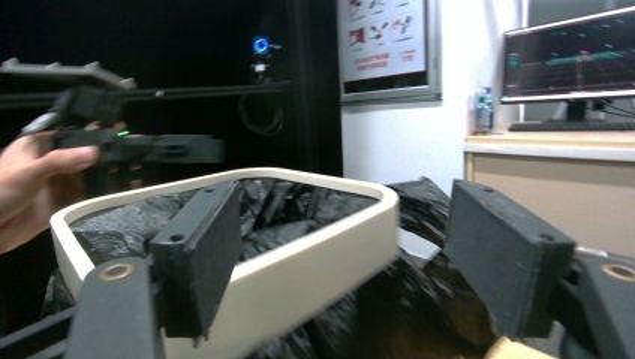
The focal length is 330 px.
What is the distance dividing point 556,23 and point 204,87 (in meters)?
1.590

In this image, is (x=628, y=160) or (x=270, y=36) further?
(x=270, y=36)

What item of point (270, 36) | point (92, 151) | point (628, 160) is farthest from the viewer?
point (270, 36)

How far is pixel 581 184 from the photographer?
1191 mm

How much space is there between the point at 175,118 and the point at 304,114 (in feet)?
1.944

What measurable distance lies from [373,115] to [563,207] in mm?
947

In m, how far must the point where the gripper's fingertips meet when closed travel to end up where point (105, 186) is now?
0.241

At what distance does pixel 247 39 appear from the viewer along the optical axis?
60.32 inches

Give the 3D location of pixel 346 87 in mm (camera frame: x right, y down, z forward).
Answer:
(170, -521, 1846)

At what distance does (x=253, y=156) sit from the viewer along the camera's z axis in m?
1.665

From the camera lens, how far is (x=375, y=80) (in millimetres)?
1695

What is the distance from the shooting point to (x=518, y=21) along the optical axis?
5.666ft

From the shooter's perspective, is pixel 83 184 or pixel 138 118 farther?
pixel 138 118

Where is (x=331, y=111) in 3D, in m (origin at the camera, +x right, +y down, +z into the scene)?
(0.075, -0.340, 1.635)

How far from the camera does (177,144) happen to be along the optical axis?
269mm

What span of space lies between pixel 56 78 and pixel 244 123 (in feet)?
4.404

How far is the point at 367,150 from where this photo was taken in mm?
1856

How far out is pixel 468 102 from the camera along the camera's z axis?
56.17 inches

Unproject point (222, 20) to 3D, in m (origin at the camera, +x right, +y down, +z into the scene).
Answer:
(-0.419, -0.708, 1.439)

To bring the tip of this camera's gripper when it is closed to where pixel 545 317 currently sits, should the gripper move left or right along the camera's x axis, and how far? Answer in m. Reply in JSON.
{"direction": "right", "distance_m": 0.042}

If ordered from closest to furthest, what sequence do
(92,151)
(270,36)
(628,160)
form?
(92,151)
(628,160)
(270,36)

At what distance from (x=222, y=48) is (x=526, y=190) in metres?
1.440

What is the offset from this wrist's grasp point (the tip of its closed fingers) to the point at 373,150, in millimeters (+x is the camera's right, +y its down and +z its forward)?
(310, -169, 1714)

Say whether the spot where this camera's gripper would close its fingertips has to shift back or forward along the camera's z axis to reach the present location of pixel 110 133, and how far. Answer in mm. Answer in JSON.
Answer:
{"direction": "forward", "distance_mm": 143}

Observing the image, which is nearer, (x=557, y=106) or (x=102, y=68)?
(x=102, y=68)

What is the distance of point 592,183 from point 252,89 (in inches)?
55.97

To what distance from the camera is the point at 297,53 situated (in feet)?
5.096
